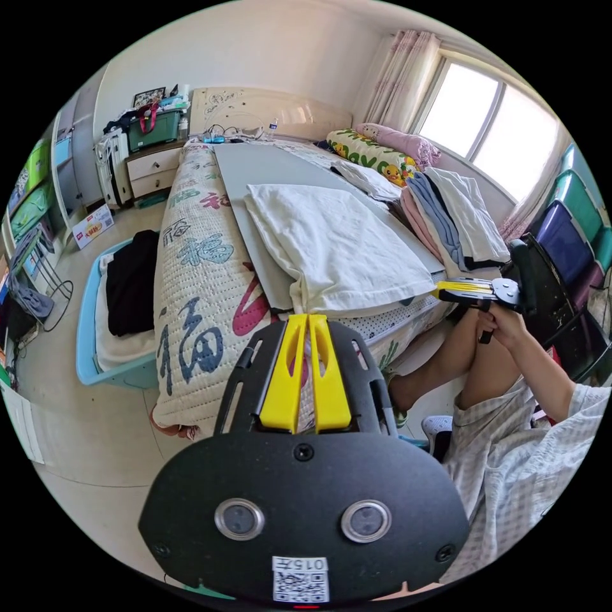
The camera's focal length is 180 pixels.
Seen from the camera, the grey board at <255, 169> lies at a depth of 47.1 centimeters.
The camera sees the T-shirt at <338, 245> at a depth of 25.5 centimeters.
Checking the spot at pixel <403, 179> against the bed at <191, 255>, the farther from the camera turns out to be the spot at pixel <403, 179>.
The camera's distance to the spot at pixel <182, 287> comes out to 18.6 centimeters.
In this photo, of the spot at pixel <260, 165> and the spot at pixel <254, 183>, the one closer to the camera is the spot at pixel <254, 183>.
